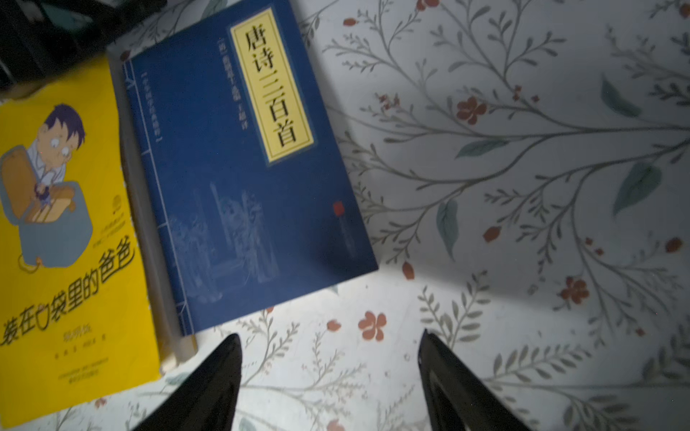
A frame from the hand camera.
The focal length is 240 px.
- how far left-right is the blue book at x=262, y=232 relative to the hand
(Unit: cm) No need to be exact. Digits only. Use signs: + is right.
= -5
- What depth would a depth sensor at the camera report for the yellow cartoon book at x=77, y=337, in cm? No need to be exact. Digits only.
= 15
- Does the yellow cartoon book at x=77, y=337 lie on the left-hand or right-hand side of the gripper?
= left
- Along the approach vector, what's the offset from the TCP to the blue book at x=262, y=232, in cm? No need to be exact. Digits only.
= 6
- If I want the jaws centered on the blue book at x=262, y=232 vertically in the wrist view, how far up or down do I go, in cm? No need to be exact. Digits only. Count up as positive.
= 1
